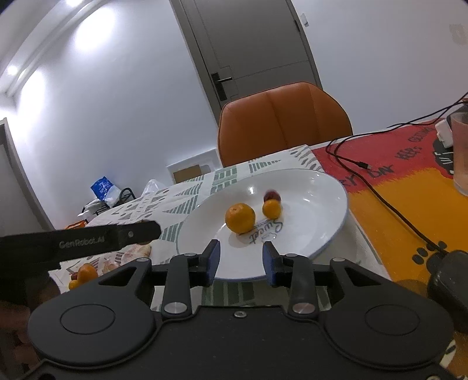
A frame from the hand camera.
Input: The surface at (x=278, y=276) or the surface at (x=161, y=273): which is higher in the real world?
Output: the surface at (x=161, y=273)
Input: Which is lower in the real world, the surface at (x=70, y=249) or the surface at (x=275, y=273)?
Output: the surface at (x=275, y=273)
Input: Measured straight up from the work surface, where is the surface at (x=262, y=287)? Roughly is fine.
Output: approximately 0 cm
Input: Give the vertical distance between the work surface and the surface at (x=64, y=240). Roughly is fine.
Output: approximately 14 cm
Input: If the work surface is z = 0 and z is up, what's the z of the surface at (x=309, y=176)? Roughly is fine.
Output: approximately 4 cm
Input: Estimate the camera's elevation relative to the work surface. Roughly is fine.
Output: approximately 17 cm
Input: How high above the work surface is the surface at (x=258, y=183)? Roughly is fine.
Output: approximately 3 cm
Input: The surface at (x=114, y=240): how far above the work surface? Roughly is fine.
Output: approximately 12 cm
